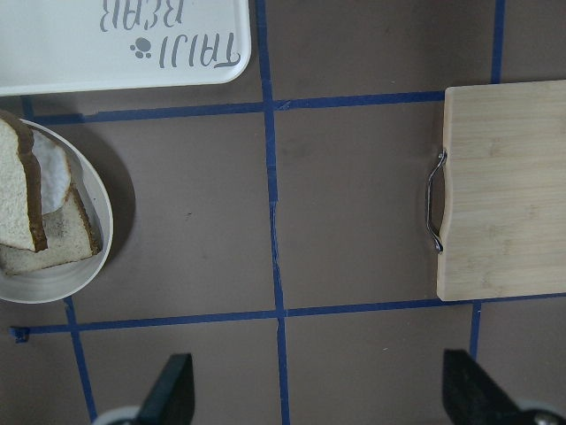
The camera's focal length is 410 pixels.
Which has the larger depth value, the spot at (x=175, y=341) or the spot at (x=173, y=37)? Tell me briefly. -> The spot at (x=175, y=341) is deeper.
Estimate the distance from the camera to the spot at (x=434, y=136). Tell me briefly. -> That's 43.8 cm.
Next, the distance between the plate near (x=95, y=257) and the spot at (x=399, y=82). Tell me briefly. -> It comes to 37.0 cm.
How far are the spot at (x=414, y=28) and the spot at (x=175, y=341) from each other? Tell me briefly. -> Estimated: 43.4 cm.
Is the spot at (x=83, y=347) further back in the scene than the spot at (x=414, y=28)? -> Yes
the depth at the plate near (x=95, y=257)? Tell me briefly. -> Around 44.5 cm.
